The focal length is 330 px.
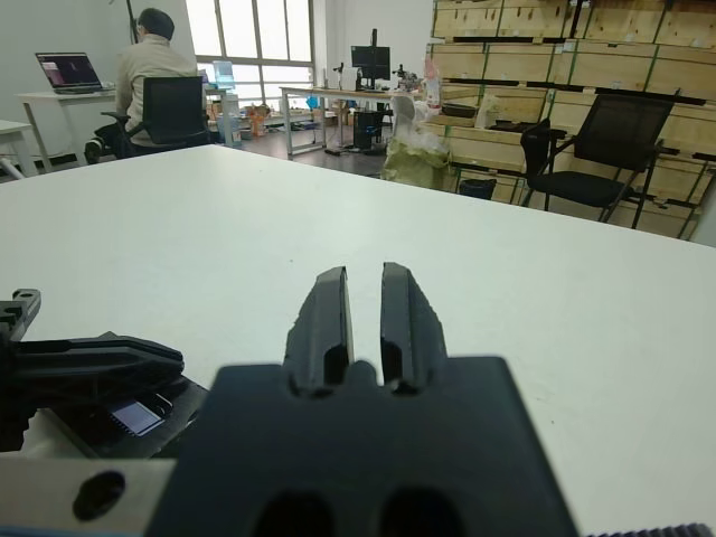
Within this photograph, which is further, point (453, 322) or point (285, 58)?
point (285, 58)

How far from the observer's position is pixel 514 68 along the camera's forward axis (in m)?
2.453

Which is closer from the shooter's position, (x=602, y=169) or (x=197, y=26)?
(x=602, y=169)

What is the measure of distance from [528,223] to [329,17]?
528.3 centimetres

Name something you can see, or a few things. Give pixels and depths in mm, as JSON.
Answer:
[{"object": "black chair", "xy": [593, 144], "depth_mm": 2051}, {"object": "person", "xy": [144, 63], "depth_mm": 1795}]

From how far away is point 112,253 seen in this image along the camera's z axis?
37.0 cm

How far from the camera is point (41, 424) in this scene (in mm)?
187

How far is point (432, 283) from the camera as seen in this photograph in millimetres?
345

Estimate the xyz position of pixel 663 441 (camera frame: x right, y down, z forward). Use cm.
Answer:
(17.8, 9.3, 19.7)

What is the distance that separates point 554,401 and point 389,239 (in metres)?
0.274

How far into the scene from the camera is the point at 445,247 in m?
0.423

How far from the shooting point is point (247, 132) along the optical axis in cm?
418.9

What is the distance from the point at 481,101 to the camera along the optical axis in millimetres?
2629

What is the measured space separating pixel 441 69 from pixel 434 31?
11.46 inches

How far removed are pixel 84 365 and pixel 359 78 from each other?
4.090 metres

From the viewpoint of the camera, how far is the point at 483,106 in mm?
2560

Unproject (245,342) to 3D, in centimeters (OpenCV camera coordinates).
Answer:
(-9.6, 4.3, 25.7)

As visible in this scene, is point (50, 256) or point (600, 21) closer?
point (50, 256)
